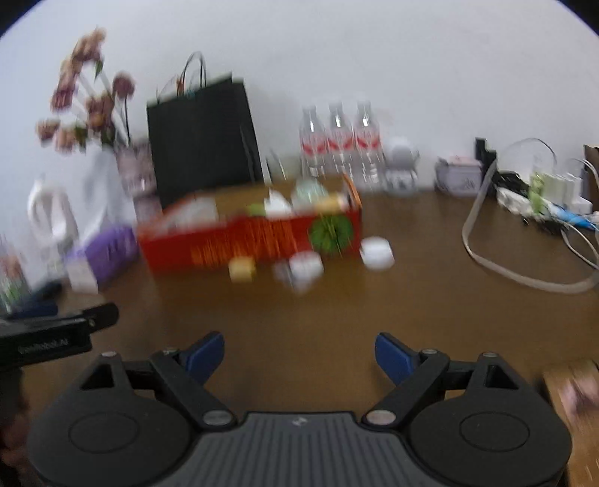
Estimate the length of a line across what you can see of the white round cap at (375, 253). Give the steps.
True span ≈ 4.0 cm
Edges: (361, 257), (391, 249)
Apparent span = sqrt((391 - 361)^2 + (257 - 249)^2) = 31 px
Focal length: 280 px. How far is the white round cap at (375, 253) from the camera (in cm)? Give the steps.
Distance = focal length * true span / apparent span = 280 * 4.0 / 31 = 36.1 cm
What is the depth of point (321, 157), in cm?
60.9
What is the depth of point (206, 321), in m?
0.287
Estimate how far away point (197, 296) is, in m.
0.336
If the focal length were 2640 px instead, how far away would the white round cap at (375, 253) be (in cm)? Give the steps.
Distance = focal length * true span / apparent span = 2640 * 4.0 / 31 = 340.6 cm
